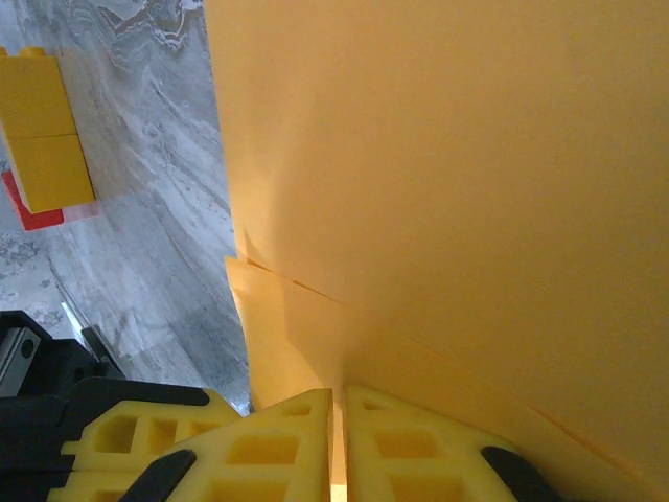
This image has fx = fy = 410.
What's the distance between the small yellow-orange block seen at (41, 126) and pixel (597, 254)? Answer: 25.4 cm
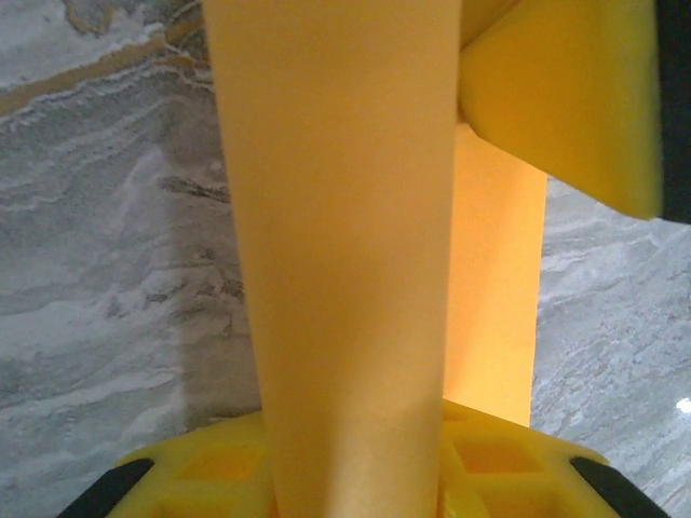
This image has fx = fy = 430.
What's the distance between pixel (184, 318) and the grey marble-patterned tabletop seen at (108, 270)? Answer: 1.4 cm
